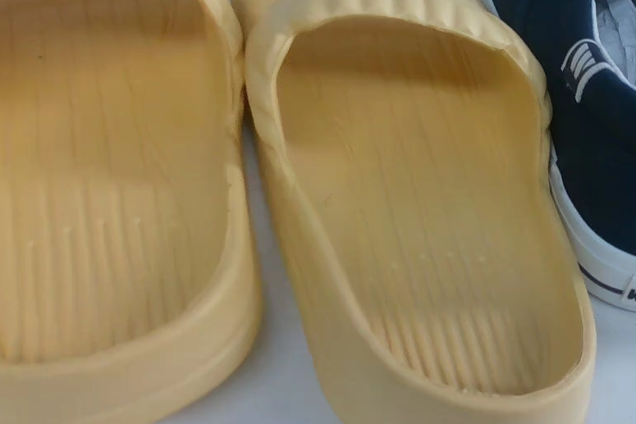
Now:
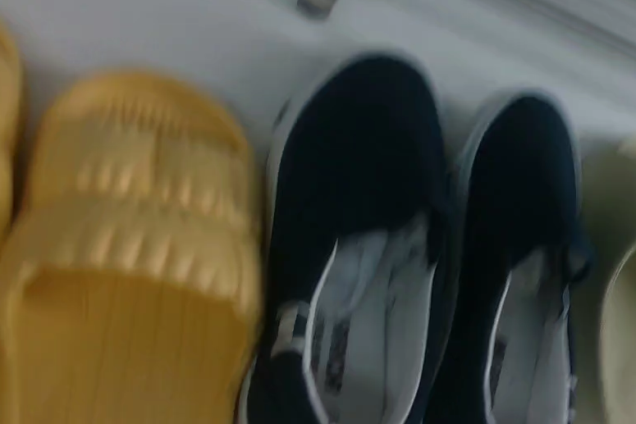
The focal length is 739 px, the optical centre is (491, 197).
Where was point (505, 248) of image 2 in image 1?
out of view
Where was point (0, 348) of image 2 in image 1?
[273, 169]
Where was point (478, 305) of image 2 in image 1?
out of view
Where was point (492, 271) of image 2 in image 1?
out of view
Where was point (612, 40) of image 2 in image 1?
out of view
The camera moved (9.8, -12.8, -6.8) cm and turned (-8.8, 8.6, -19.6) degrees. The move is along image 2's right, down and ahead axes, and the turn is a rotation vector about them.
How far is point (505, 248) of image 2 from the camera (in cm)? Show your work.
Match in image 1: out of view, so can't triangulate
Estimated depth ~ 36.2 cm
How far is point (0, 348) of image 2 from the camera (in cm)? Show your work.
Match in image 1: (273, 169)
Lens distortion: small
Corrected for the turn = (273, 169) rotated by (8.8, -8.6, 19.6) degrees = (185, -47)
Disparity in y = -47 - 348 = -395 px
Pixels from centre = -47 - 197 = -244 px
Depth = (focal length * move down - pixels from centre * move ahead) / disparity = (739 * (-12.8) - (-244) * (-6.8)) / (-395) = (-9459.2 - 1659.2) / (-395) = -11118.4 / (-395) = 28.1 cm
